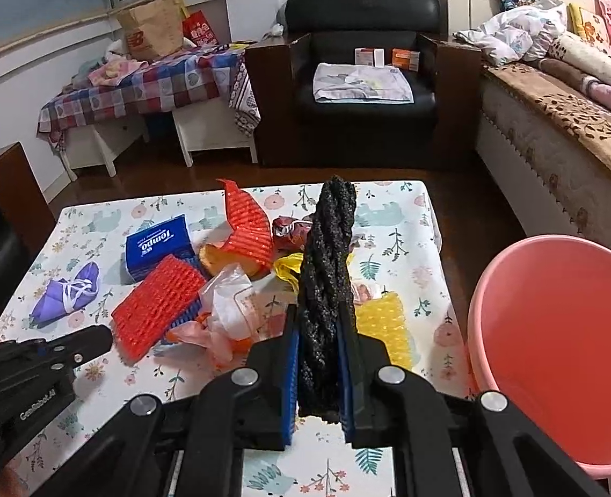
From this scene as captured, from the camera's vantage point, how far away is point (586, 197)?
0.524m

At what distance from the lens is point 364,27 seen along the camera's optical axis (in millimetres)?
1347

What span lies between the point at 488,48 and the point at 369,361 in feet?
4.467

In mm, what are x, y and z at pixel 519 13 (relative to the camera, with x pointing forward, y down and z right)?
(914, -994, 911)

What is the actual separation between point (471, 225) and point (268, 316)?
0.997m

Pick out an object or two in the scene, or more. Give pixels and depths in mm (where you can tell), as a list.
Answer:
- checked side table [149, 92]: 1235 mm
- pink bucket [576, 355]: 274 mm
- black foam net [326, 274]
- black armchair [362, 11]: 1314 mm

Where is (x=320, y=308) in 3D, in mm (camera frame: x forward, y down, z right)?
(108, 20, 5)

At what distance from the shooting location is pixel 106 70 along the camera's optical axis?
50.14 inches

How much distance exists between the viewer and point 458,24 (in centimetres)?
129.7

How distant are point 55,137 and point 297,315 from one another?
2049mm

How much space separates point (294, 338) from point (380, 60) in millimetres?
1532

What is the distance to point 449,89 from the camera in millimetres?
1061

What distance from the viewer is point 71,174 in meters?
1.640

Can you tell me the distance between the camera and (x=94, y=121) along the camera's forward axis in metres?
1.352

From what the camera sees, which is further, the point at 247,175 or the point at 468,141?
the point at 247,175

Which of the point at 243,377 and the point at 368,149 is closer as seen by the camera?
the point at 243,377

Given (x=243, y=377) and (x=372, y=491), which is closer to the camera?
(x=243, y=377)

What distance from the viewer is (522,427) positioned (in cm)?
5.5
